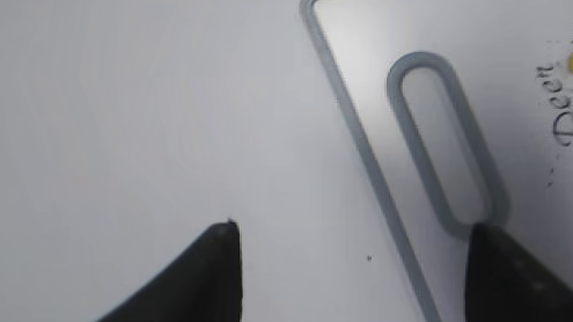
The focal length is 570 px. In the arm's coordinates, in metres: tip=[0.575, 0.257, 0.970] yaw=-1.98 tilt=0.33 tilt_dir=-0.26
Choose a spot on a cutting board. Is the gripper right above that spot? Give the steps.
Cutting board: pixel (445, 39)
Spot straight below the gripper: (366, 160)
Offset right in the image ≈ 0.043 m
Offset up in the image ≈ 0.068 m
Image right, in the arm's axes = (cos(yaw), sin(yaw)) = (cos(-1.98), sin(-1.98)) = (-0.398, -0.917)
Image up, in the arm's axes = (-sin(yaw), cos(yaw)) = (0.917, -0.398)
Move = offset right × image right + offset up × image up = 0.043 × (-0.398, -0.917) + 0.068 × (0.917, -0.398) = (0.045, -0.066) m
Goal = tip + move = (0.575, 0.257) + (0.045, -0.066) = (0.620, 0.191) m
Distance to move = √(0.045² + (-0.066)²) = 0.080 m
Lined up (within 0.02 m)? 0.080 ≥ 0.02, so no
